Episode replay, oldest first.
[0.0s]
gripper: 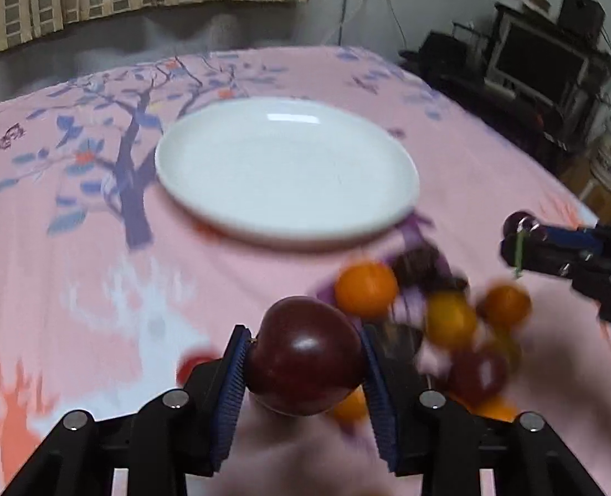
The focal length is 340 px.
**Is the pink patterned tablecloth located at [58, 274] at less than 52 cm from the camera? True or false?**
True.

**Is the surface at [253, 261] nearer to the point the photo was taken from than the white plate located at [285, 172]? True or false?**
True.

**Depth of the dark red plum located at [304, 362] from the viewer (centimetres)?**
9.3

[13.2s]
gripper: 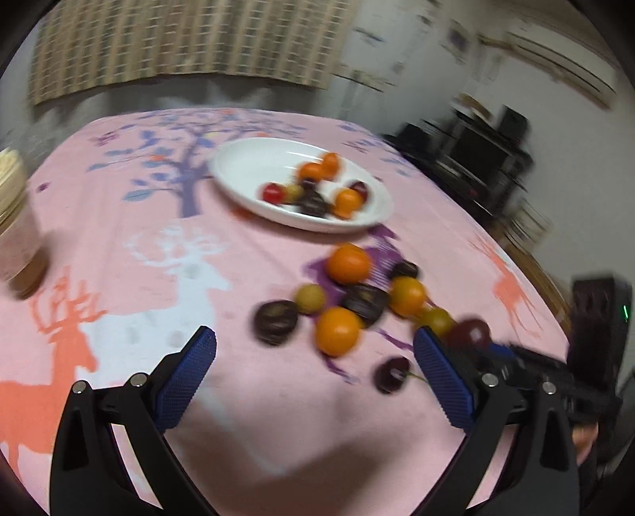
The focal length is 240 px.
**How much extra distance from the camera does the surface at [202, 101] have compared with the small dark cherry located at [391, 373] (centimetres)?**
68.2

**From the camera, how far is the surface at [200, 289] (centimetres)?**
18.6

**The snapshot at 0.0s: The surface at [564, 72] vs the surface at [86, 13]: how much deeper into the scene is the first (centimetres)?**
32.6

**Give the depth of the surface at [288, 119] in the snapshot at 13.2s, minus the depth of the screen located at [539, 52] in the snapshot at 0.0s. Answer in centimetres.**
-42.1

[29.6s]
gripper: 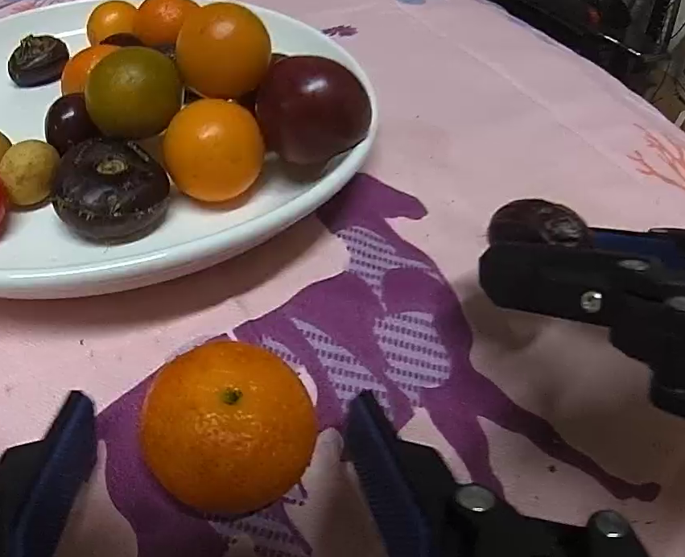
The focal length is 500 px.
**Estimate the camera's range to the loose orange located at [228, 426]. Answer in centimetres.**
10.4

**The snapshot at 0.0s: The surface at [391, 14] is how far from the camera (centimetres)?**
114.1

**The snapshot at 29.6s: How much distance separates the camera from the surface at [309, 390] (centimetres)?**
14.9

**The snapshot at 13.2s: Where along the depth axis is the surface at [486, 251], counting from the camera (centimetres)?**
38.8

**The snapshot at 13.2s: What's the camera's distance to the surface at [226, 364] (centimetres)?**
15.0

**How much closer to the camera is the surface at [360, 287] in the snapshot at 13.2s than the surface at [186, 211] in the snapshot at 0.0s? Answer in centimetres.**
6.9

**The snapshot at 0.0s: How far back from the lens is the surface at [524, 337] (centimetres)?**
23.5

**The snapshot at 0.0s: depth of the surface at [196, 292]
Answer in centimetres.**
23.1

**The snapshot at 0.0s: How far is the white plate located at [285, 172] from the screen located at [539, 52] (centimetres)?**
147.2

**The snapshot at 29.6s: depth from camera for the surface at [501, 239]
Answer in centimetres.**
14.2

